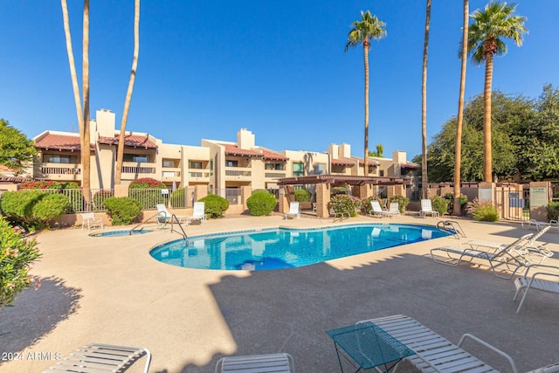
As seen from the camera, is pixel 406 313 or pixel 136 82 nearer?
pixel 406 313

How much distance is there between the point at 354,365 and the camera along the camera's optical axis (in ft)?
9.24

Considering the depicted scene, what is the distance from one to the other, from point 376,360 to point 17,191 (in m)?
15.3

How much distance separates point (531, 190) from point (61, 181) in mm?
33075

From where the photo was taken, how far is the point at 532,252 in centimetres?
728

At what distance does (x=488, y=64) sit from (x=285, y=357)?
21.8 m

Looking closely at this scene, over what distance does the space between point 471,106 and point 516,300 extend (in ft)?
96.9

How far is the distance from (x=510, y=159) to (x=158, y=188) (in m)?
28.0

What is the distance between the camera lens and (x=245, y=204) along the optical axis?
2127 centimetres

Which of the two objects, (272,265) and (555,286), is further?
(272,265)

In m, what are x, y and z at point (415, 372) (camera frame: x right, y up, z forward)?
(1.36, -1.87, 2.67)

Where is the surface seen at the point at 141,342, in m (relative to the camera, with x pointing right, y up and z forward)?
(-1.66, -1.89, 3.22)

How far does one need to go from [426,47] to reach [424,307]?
71.2 ft

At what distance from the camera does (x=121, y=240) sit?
9.88 metres

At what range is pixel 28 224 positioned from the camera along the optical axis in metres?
11.9

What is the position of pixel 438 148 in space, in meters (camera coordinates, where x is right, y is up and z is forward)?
(16.72, 3.96, 28.08)

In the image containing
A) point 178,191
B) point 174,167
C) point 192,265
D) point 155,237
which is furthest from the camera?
point 174,167

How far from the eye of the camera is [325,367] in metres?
2.76

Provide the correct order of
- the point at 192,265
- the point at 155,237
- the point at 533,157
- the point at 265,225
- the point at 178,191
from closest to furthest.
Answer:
the point at 192,265
the point at 155,237
the point at 265,225
the point at 178,191
the point at 533,157

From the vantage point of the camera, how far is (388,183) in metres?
21.6

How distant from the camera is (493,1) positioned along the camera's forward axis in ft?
55.4

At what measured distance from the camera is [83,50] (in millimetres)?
14828
